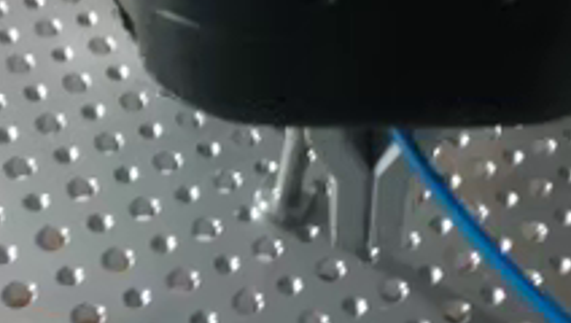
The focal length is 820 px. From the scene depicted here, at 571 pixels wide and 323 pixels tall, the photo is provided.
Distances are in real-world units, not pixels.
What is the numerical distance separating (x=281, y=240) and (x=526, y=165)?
9.5cm

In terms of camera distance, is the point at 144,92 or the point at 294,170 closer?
the point at 294,170

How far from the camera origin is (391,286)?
247 mm

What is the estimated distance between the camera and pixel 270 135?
0.277m

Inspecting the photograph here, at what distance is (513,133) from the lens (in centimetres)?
29.4

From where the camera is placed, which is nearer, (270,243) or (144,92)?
(270,243)

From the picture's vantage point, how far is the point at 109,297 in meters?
0.232

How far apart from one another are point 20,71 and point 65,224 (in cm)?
6.8

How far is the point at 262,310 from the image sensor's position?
236 mm

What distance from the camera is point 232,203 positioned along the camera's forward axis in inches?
10.16

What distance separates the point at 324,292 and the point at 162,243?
0.167ft

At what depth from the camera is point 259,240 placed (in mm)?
251

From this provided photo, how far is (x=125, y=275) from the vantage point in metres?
0.236

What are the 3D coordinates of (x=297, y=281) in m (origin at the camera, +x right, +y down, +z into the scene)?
(0.004, 0.036, 0.244)

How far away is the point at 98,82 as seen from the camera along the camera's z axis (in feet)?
0.922

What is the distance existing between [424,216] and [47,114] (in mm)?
127

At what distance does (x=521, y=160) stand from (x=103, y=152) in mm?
143

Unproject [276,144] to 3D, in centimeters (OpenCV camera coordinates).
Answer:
(-0.3, -0.6, 27.5)

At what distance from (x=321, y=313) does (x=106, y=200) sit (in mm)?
75

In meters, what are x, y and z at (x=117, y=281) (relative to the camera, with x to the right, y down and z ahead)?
(-0.048, 0.034, 0.235)
